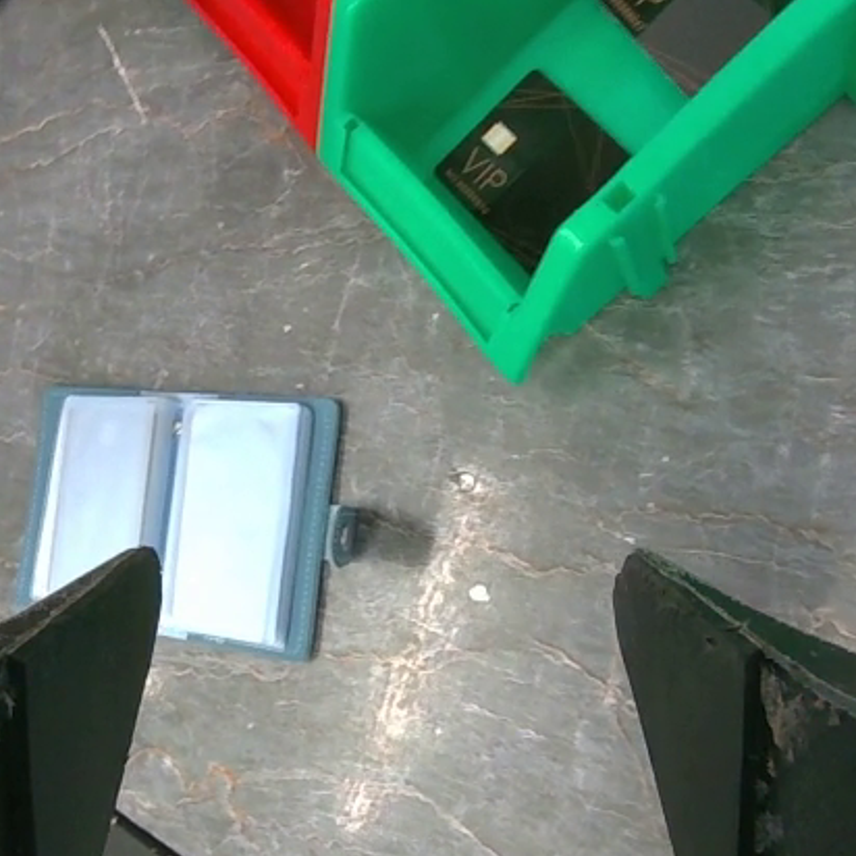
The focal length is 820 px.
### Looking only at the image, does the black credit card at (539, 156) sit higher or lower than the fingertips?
In the image, the black credit card at (539, 156) appears higher than the fingertips.

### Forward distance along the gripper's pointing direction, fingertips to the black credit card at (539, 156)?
7.8 inches from the fingertips.

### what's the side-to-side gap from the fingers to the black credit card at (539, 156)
2.3 inches to the right, roughly.

